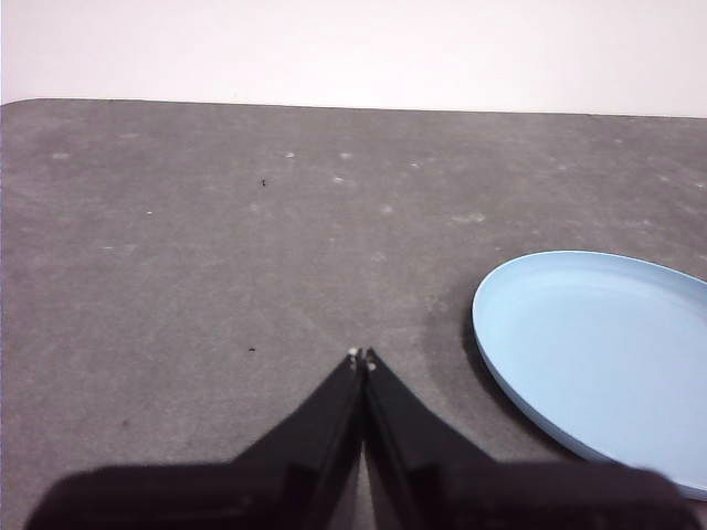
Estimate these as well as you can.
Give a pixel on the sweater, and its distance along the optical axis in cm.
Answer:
No sweater in view
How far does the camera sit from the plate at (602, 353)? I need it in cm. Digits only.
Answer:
31.4
